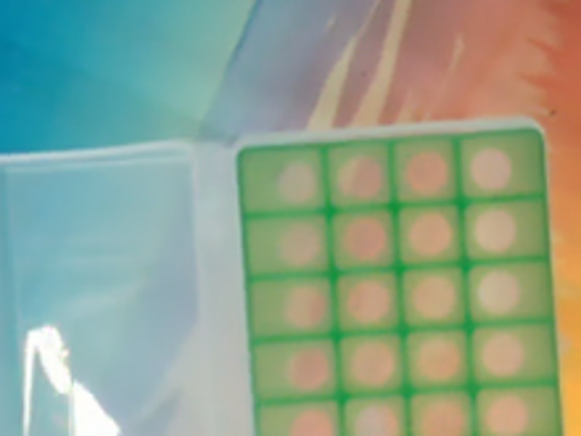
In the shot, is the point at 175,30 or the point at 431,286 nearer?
the point at 431,286

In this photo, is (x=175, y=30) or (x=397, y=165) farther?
(x=175, y=30)

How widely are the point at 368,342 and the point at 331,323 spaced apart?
0.037ft

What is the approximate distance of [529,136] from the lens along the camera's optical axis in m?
0.32

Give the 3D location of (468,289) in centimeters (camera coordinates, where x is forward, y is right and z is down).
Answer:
(32.1, 4.8, 1.9)

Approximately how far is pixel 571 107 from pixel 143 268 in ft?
0.57

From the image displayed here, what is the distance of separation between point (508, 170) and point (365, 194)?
39mm

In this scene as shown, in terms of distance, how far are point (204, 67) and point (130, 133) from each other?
0.04m

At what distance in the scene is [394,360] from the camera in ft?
1.06

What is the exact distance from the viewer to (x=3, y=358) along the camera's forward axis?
459 millimetres

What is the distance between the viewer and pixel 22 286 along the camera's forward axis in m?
0.46

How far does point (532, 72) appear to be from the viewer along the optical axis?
451 millimetres

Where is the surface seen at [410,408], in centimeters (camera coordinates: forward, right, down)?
(32.3, 3.2, 5.1)

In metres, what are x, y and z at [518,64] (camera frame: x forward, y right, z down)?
(0.451, 0.087, -0.059)

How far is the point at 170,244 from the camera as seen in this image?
457 millimetres

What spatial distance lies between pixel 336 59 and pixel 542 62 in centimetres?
7.9

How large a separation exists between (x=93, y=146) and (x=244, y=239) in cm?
15.2

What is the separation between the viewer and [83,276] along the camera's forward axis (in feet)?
1.50

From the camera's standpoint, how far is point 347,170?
0.32 meters

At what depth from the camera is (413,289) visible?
1.054 ft
